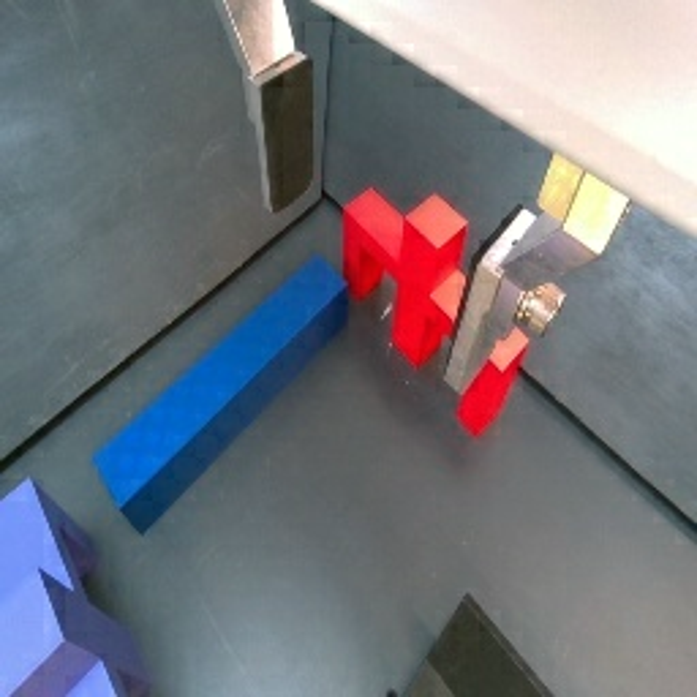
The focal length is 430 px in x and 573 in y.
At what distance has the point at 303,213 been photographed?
1.421 feet

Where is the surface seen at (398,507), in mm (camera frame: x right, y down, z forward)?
(40, 81, 295)

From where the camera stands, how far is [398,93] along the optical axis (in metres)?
0.378

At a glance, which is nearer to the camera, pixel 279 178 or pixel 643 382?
pixel 279 178

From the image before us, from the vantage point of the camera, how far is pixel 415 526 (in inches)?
11.37

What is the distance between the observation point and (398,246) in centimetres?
31.4

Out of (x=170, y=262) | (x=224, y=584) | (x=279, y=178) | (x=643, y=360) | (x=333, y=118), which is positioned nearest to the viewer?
(x=279, y=178)

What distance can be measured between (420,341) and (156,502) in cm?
20.6

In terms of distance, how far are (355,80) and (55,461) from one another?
0.350 meters

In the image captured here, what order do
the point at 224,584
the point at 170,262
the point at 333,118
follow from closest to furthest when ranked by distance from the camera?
1. the point at 224,584
2. the point at 170,262
3. the point at 333,118

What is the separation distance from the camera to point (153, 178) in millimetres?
347

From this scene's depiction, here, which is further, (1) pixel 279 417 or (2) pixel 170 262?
(2) pixel 170 262

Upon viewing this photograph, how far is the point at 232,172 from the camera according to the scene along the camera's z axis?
0.384 meters

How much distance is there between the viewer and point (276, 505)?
0.296 metres

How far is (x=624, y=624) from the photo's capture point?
10.26 inches

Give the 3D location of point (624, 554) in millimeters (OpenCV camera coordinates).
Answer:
(189, 101, 280)

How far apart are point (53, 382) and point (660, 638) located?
42.8 cm

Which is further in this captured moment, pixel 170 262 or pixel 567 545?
pixel 170 262

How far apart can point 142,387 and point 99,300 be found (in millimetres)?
60

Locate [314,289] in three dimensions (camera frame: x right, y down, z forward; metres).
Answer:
(-0.020, -0.036, 0.338)

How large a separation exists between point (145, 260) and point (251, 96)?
228mm

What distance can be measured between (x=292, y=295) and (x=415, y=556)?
0.169 m

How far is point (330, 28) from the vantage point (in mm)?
392
